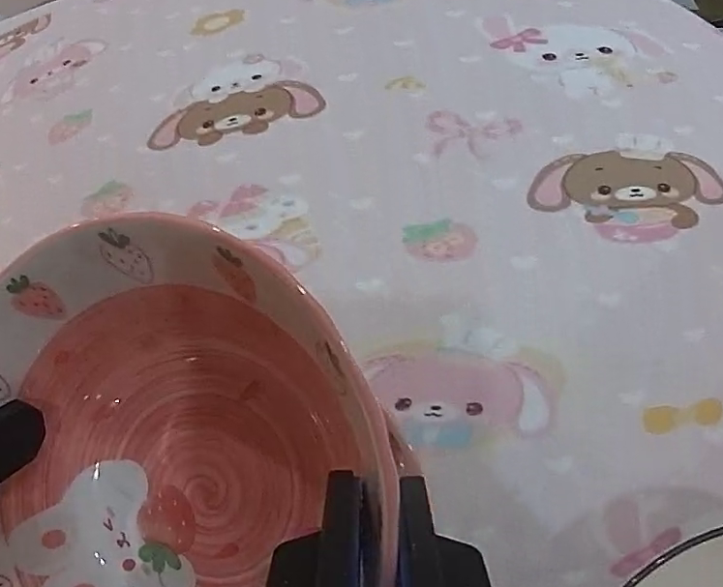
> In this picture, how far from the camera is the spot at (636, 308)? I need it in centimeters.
22.7 centimeters or so.
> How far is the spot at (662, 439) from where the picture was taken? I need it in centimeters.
20.3 centimeters.
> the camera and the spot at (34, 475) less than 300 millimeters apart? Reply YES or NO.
YES
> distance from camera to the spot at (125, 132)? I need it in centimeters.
The spot at (125, 132) sits about 32.2 centimeters away.
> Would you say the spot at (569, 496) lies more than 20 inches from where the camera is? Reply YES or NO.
NO
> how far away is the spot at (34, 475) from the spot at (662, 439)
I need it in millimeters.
Just about 216 millimeters.
